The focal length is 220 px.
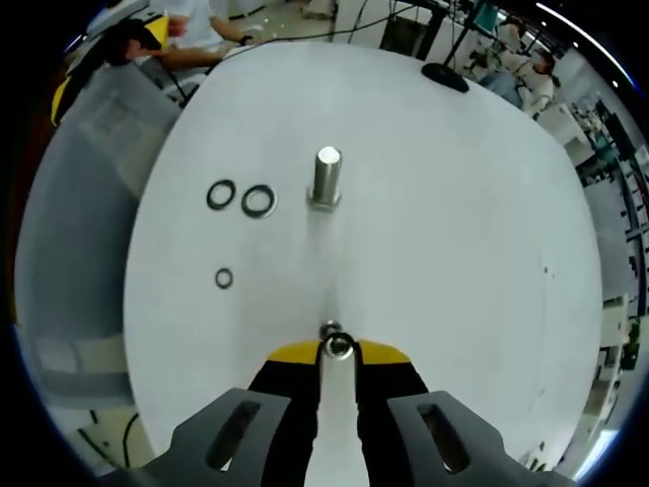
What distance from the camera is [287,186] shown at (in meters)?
0.198

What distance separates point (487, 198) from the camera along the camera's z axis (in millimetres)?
222

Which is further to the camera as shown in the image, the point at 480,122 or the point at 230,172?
the point at 480,122

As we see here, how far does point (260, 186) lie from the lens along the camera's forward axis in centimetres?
19.6

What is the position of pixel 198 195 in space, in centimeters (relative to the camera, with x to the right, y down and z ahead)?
(-13.9, -5.5, 18.8)

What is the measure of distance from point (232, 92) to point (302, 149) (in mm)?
173

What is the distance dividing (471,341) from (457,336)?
2.2 cm

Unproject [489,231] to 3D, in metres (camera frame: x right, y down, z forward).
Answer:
(0.191, -0.019, 0.210)

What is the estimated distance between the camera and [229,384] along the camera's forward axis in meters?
0.147

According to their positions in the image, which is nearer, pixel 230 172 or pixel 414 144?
pixel 230 172

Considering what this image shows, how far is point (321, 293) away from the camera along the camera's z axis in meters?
0.176

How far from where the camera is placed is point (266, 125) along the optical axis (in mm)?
217

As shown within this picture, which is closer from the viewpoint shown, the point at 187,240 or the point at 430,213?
the point at 187,240

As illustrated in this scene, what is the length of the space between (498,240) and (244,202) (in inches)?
11.49

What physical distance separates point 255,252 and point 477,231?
0.778 feet

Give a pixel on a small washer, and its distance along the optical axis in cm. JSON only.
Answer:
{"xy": [339, 347], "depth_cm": 12.0}

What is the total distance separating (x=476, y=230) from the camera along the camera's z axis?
0.681 ft

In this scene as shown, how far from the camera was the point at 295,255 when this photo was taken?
0.598 ft
